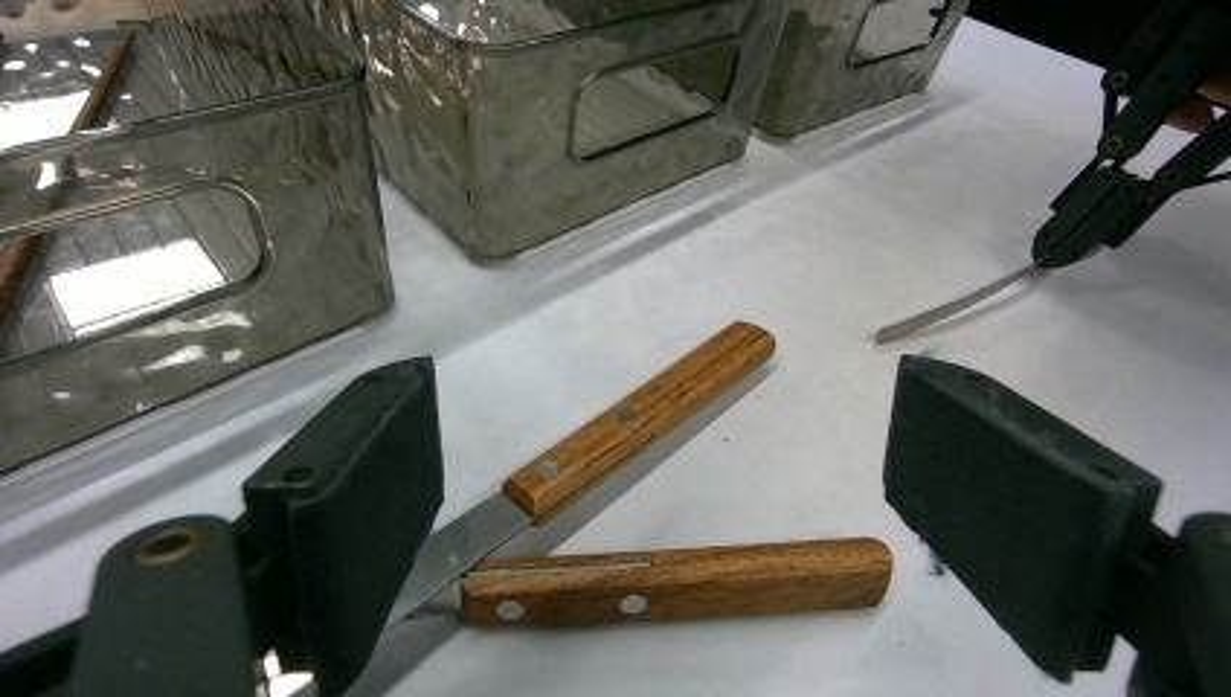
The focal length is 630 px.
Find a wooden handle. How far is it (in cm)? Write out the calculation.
Position in the image: (794, 576)
Opposite edges: (461, 597), (890, 571)
Size in the image = sqrt((890 - 461)**2 + (597 - 571)**2) = 430 px
Real size ~ 9.6 cm
Distance = focal length * real size / size in the image = 630 * 9.6 / 430 = 14.1 cm
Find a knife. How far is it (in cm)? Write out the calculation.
Position in the image: (587, 457)
Opposite edges: (556, 446), (586, 489)
Size in the image = sqrt((586 - 556)**2 + (489 - 446)**2) = 52 px
Real size ~ 1.3 cm
Distance = focal length * real size / size in the image = 630 * 1.3 / 52 = 15.8 cm
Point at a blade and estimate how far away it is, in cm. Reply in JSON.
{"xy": [454, 547], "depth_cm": 13.9}
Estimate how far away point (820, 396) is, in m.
0.199
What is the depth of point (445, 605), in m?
0.140
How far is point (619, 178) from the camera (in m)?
0.237
